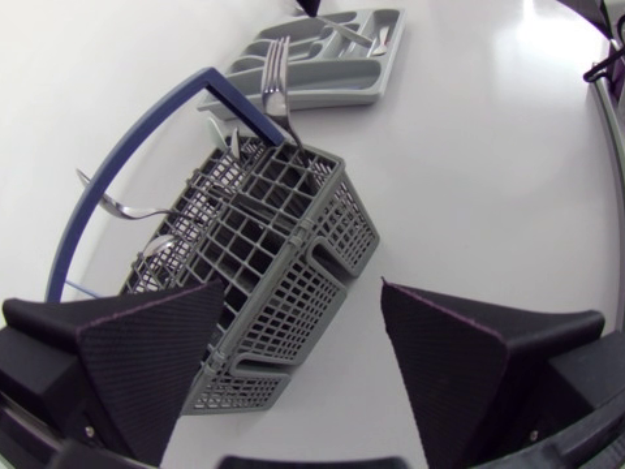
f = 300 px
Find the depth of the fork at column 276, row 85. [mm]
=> roughly 175 millimetres
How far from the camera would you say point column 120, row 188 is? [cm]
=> roughly 61.4 centimetres
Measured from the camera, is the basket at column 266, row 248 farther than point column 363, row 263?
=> no
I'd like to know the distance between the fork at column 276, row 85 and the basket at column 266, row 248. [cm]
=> roughly 10.9 centimetres
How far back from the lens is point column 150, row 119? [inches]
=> roughly 5.8 inches
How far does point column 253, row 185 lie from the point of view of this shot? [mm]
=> roughly 218 millimetres
